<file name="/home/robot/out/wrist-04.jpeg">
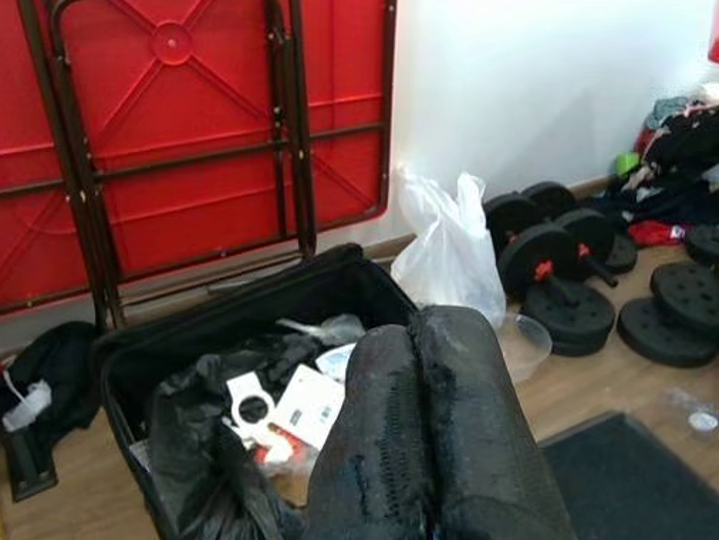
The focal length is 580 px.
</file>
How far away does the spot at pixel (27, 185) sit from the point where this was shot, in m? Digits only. 0.900
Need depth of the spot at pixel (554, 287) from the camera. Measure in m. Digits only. 1.221
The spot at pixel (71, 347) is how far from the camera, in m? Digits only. 1.068
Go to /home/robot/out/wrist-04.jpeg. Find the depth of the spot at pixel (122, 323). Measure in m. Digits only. 1.026
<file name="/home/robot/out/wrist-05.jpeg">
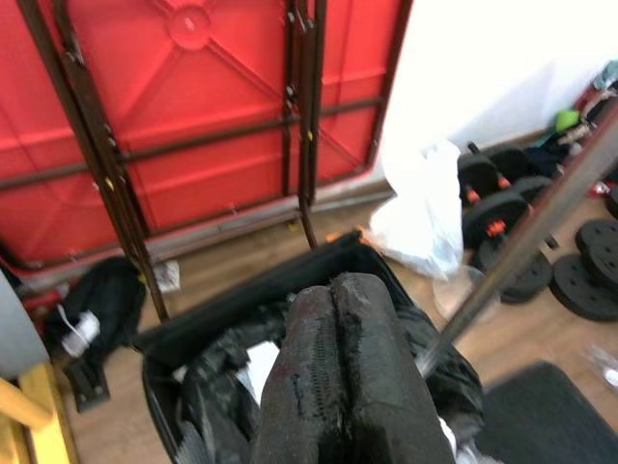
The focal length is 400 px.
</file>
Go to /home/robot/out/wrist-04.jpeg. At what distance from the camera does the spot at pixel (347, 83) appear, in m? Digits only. 1.086
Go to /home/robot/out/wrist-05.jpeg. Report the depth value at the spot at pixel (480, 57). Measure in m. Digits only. 1.021
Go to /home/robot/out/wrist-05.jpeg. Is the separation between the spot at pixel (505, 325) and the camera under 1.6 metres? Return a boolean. true
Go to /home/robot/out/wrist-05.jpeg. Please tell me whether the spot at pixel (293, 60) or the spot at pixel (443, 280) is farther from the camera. spot at pixel (443, 280)
